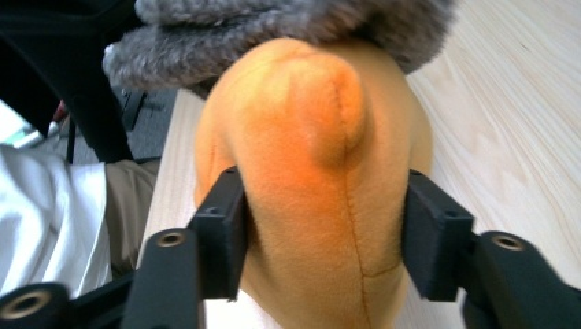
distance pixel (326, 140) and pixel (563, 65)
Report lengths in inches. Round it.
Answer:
13in.
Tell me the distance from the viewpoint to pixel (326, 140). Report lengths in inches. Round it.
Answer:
3in.
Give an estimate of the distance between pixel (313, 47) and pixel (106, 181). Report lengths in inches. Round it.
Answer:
12in.
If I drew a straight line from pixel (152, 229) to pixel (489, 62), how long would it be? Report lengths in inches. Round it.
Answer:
13in.
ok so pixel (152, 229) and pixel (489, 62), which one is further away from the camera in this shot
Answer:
Pixel (489, 62).
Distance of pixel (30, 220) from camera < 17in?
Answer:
Yes.
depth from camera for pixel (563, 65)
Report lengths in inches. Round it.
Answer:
11in.
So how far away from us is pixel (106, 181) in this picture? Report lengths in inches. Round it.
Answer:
12in.
